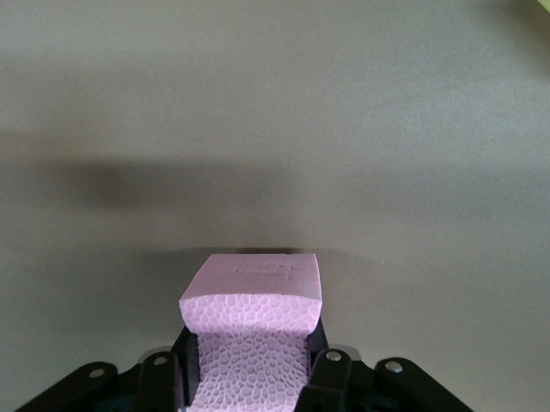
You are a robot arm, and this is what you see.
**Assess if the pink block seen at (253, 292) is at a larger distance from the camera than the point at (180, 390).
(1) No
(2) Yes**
(2) Yes

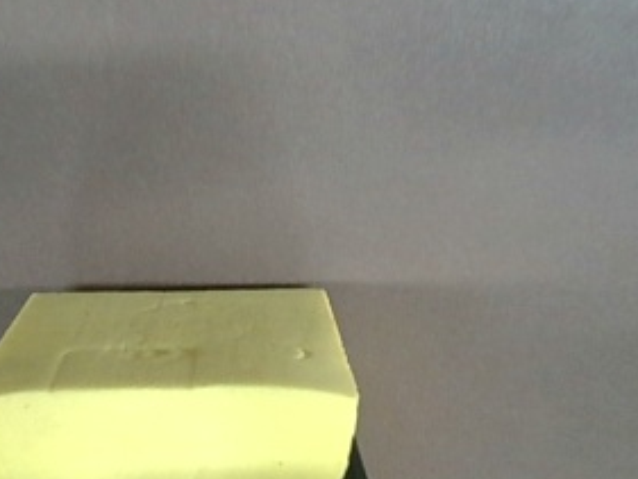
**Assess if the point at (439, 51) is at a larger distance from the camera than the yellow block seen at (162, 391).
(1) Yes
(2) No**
(1) Yes

